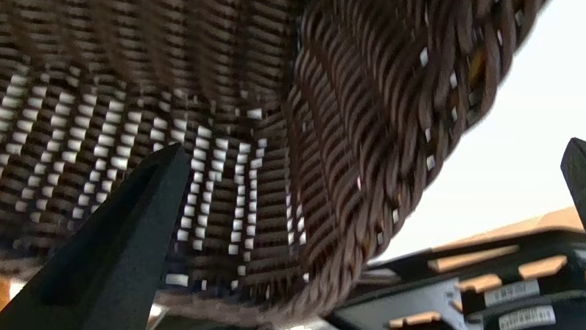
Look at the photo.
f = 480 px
1. How much more distant from the viewpoint is the point at 455,293 than the point at 177,26? (in centimeters) Just the number.
14.2
2. How much more distant from the viewpoint is the point at 511,312 than the point at 251,90? (in centimeters) Just the number.
9.9
3. How much more distant from the viewpoint is the point at 423,280 than the point at 324,60? (in centimeters) Just the number.
16.1
4. What is the depth value of the point at 82,18? (in centimeters) Just the number.
21.2
5. Work out how far the point at 251,90 is from the point at 177,26. (in centimeters) Just the number.
4.4
6. Give an estimate of the distance between the point at 423,280 and the point at 455,293. (in centimeters) Just the number.
2.8
7. Please estimate how far the point at 324,60 lies from the point at 511,312. (in centimeters) Just the number.
25.2
